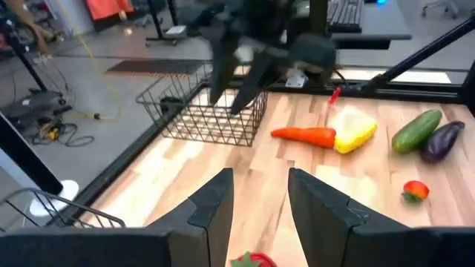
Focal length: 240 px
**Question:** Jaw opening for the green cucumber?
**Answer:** 4.4cm

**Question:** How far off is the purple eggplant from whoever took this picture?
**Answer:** 44.3cm

